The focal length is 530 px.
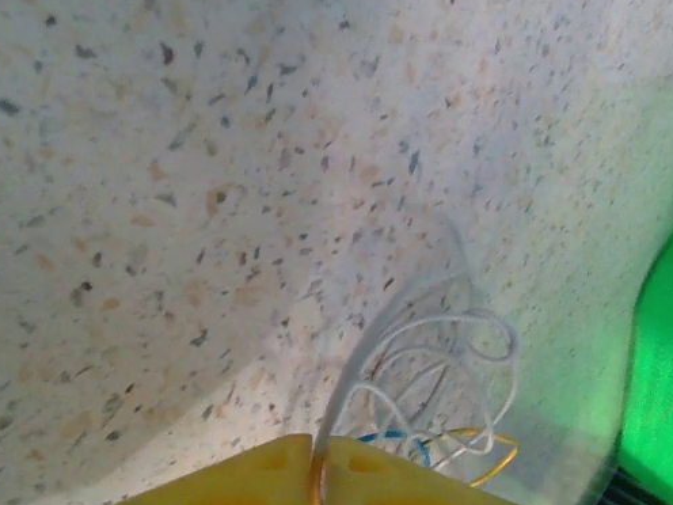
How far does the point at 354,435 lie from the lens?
14.1 cm

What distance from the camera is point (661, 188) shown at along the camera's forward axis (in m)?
0.284

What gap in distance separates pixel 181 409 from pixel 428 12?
0.293 feet

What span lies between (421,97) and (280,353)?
0.201 ft

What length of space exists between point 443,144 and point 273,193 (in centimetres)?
5.1

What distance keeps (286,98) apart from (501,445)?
209 mm

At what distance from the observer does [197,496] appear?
0.068 metres

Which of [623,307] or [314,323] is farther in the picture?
[623,307]

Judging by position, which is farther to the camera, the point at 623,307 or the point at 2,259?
the point at 623,307

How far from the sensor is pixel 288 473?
0.074 meters

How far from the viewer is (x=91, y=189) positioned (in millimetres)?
69

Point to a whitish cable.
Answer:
[380, 354]

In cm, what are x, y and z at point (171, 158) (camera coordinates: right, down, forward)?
(-2.4, -1.4, 7.6)

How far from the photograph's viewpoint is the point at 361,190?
0.110m

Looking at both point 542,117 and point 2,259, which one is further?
point 542,117

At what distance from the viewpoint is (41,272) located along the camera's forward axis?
0.222 feet

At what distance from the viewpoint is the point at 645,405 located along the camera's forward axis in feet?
1.291

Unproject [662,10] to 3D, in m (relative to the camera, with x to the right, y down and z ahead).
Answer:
(0.116, -0.086, 0.196)
